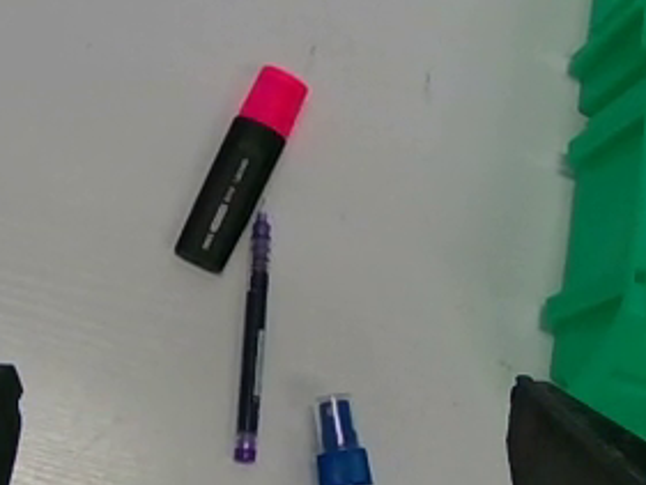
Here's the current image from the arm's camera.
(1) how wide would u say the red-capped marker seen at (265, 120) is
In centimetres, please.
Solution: 2.5cm
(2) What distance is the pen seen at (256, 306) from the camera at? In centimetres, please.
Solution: 40.6cm
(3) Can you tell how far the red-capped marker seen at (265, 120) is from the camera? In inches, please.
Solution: 16.6in
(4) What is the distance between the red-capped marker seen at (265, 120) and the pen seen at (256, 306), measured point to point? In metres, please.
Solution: 0.088m
